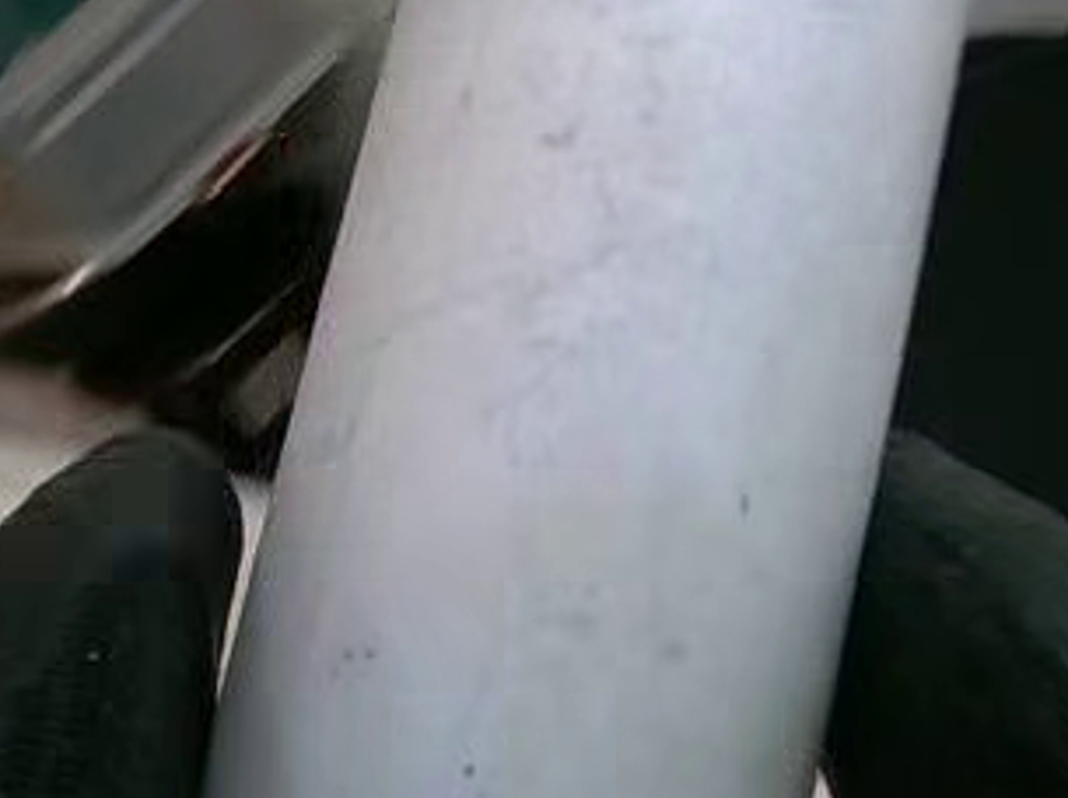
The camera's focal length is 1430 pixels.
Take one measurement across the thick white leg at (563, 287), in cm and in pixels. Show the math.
Real size ≈ 3.3 cm
Edges: (337, 242), (900, 356)
Apparent size = √((900 − 337)² + (356 − 242)²) = 574 px
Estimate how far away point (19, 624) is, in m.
0.07
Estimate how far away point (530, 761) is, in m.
0.07
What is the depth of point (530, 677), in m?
0.07
